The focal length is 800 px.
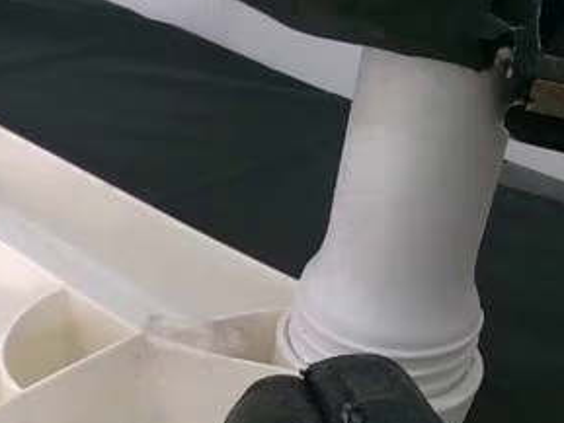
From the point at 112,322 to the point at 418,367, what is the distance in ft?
0.266

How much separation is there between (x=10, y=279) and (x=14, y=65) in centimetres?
28.1

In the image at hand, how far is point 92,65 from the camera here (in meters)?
0.508

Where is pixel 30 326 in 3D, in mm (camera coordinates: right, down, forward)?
(-67, 31, 210)

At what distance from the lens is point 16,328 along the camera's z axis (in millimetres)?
206

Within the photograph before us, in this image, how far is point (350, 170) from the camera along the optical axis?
7.12 inches

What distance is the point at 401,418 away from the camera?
7.3cm

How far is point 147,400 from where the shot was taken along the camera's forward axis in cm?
20.2

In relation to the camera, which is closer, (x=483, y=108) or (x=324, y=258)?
(x=483, y=108)

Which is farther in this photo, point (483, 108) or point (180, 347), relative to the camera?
point (180, 347)

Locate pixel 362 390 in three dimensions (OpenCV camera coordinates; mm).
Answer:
(8, 18, 79)

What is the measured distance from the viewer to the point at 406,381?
0.084m

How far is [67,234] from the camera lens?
0.293m

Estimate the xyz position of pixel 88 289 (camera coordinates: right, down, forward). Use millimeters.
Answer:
(-64, 26, 265)

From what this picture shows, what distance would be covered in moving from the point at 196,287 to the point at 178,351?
0.059m

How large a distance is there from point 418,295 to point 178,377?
0.063 metres

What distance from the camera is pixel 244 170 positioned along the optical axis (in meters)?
0.396

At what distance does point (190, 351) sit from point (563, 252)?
221 millimetres

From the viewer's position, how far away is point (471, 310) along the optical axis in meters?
0.195

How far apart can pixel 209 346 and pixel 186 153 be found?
21.9 centimetres
